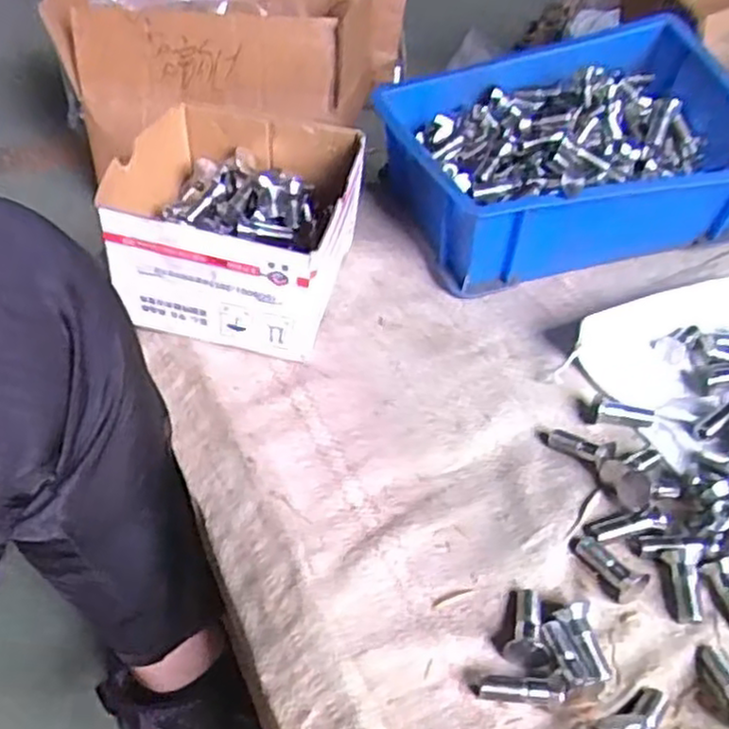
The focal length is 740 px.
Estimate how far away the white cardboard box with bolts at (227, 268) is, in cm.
48.4
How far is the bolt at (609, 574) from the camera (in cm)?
36.9
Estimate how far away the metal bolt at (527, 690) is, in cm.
32.8
